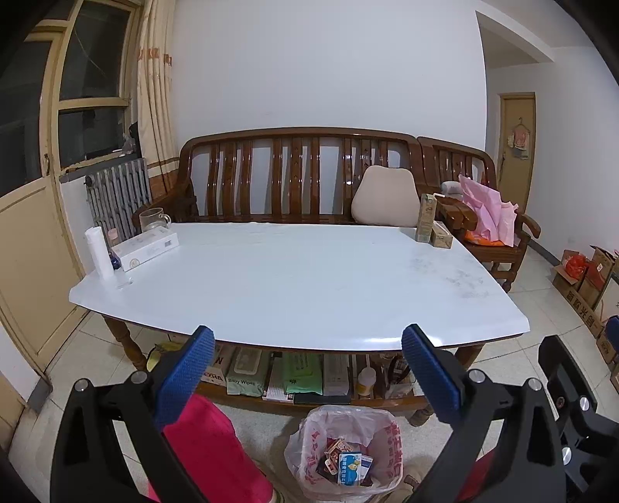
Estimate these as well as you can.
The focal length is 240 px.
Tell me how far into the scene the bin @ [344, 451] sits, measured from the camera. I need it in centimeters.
50.5cm
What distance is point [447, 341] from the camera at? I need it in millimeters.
319mm
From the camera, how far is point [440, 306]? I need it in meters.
0.387m
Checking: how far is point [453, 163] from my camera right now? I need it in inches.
55.5in
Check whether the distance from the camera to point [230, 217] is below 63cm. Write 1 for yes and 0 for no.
0
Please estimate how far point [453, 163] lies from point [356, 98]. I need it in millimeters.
841mm
